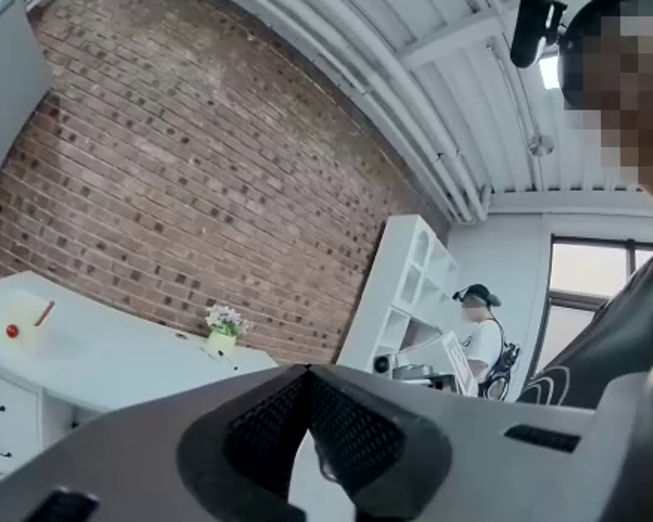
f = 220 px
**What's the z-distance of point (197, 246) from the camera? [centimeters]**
94.1cm

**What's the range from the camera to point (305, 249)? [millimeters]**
1324mm

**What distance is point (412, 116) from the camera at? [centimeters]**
147.0cm

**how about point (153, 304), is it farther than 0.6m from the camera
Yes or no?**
yes

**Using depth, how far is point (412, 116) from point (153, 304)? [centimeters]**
202.5cm

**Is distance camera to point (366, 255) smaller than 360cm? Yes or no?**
yes

